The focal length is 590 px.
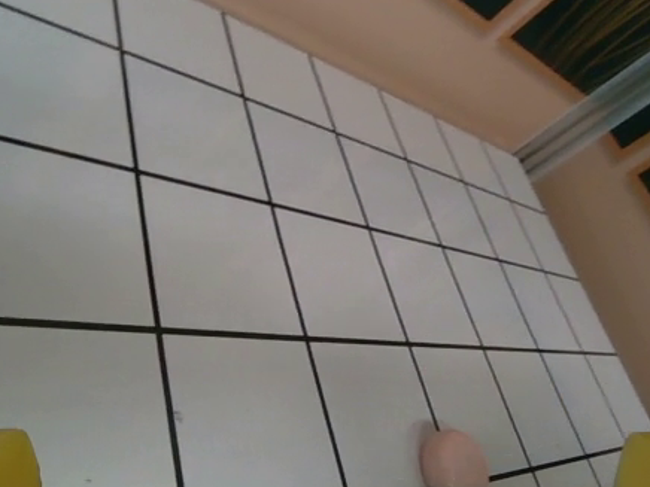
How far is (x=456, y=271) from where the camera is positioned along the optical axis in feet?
1.758

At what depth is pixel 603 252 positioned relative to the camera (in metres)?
0.795

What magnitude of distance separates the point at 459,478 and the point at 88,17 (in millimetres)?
376

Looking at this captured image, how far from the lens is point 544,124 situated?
841mm

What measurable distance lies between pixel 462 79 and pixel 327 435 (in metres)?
0.512

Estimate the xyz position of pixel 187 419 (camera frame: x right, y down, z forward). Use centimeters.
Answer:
(-6.5, 8.3, 27.9)

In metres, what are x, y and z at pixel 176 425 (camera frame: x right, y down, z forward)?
(-0.069, 0.085, 0.274)

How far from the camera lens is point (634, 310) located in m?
0.753

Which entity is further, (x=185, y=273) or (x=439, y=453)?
(x=439, y=453)

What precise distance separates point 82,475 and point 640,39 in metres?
0.781

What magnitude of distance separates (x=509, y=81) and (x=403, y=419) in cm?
50.8

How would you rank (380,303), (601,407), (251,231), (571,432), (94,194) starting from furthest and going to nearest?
(601,407) → (571,432) → (380,303) → (251,231) → (94,194)

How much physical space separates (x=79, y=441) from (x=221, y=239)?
149 mm

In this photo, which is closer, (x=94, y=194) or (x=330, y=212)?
(x=94, y=194)

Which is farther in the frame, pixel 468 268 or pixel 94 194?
pixel 468 268

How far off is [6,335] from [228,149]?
0.204 meters

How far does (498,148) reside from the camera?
79.4 cm

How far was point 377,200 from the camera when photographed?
50.7cm

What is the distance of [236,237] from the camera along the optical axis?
14.45 inches

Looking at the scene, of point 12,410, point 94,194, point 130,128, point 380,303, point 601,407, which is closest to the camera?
point 12,410

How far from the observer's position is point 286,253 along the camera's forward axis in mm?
391

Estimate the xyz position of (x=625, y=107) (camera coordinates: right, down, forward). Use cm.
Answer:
(40.5, -18.3, 79.3)

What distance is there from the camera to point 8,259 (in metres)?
0.261
